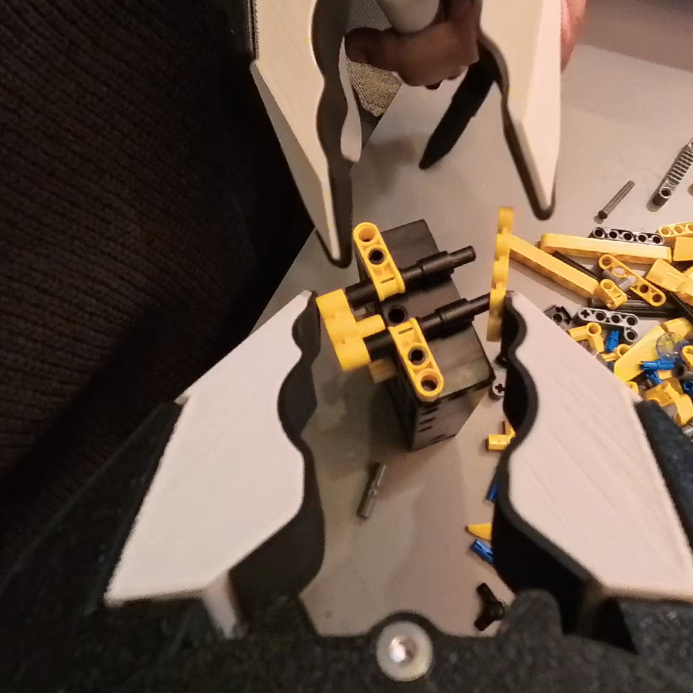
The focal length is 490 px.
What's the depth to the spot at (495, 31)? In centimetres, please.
About 12 centimetres.
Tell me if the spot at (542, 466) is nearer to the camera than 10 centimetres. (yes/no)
yes
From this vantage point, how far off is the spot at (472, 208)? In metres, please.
The spot at (472, 208) sits about 0.27 metres away.
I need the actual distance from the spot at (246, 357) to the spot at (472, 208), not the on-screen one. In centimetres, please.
Best guess: 20 centimetres.
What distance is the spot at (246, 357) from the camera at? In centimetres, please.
11 centimetres, roughly.
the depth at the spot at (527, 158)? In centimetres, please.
12 centimetres from the camera.
